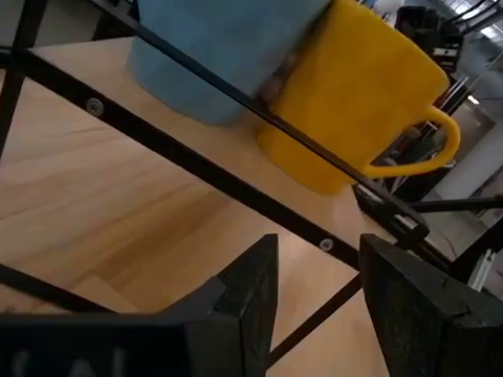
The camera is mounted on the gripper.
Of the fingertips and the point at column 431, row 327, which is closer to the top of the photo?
The fingertips

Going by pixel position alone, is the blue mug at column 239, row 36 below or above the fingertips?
Above

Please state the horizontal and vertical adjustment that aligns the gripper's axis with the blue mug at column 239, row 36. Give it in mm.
36 mm to the left; 70 mm up

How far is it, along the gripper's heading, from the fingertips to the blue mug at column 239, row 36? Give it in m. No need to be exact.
Around 0.08 m

